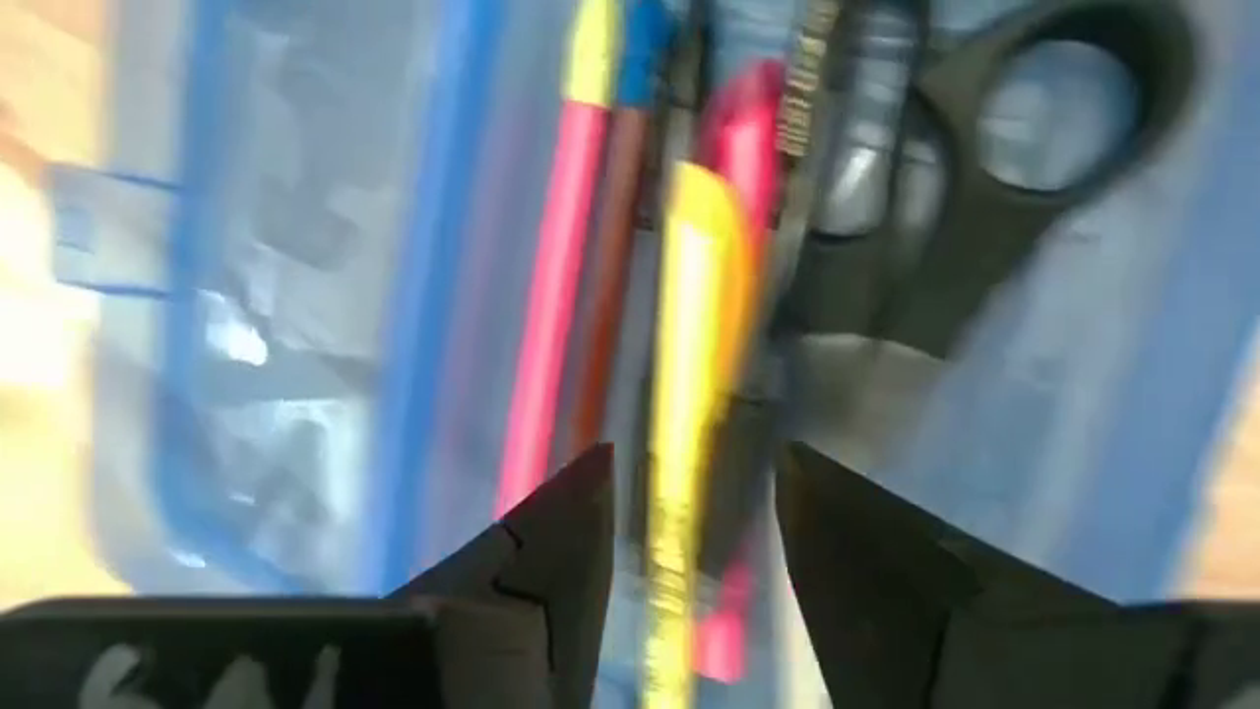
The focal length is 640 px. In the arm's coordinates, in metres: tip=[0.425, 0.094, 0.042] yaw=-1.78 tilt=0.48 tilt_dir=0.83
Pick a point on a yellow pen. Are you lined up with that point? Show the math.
Yellow pen: at (688, 337)
Spot straight below the gripper: (719, 447)
Error right in the picture ≈ -0.005 m
Error up in the picture ≈ 0.020 m
Picture right, in the arm's axes = (cos(yaw), sin(yaw)) = (cos(-1.78), sin(-1.78)) = (-0.208, -0.978)
Picture up, in the arm's axes = (-sin(yaw), cos(yaw)) = (0.978, -0.208)
Move = error right × picture right + error up × picture up = -0.005 × (-0.208, -0.978) + 0.020 × (0.978, -0.208) = (0.021, 0.001) m
Target = tip + move = (0.425, 0.094) + (0.021, 0.001) = (0.446, 0.095) m
Distance to move = √(0.021² + 0.001²) = 0.021 m
Lined up (within 0.02 m)? 0.021 ≥ 0.02, so no
